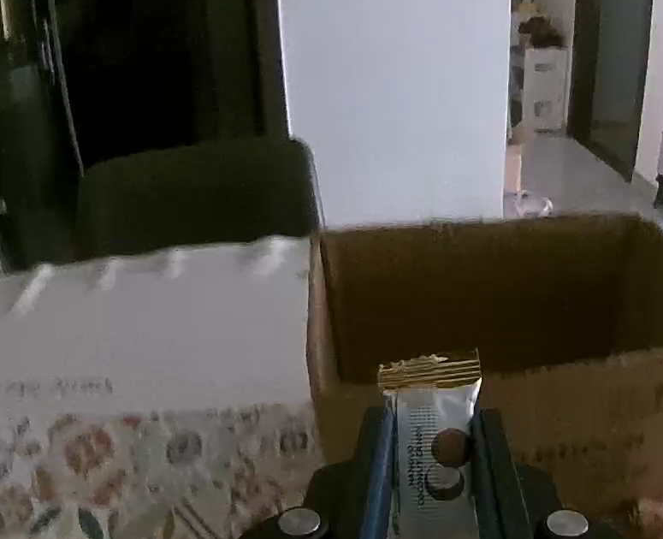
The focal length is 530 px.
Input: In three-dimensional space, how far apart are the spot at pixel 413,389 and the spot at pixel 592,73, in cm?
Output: approx 350.8 cm
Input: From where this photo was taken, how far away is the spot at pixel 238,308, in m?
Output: I'd estimate 0.546 m.
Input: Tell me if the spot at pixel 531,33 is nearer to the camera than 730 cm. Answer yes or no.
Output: yes
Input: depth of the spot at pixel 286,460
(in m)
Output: Around 0.368 m.
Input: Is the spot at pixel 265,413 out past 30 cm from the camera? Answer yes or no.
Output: yes
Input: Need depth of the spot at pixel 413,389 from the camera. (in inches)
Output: Close to 5.0 in.
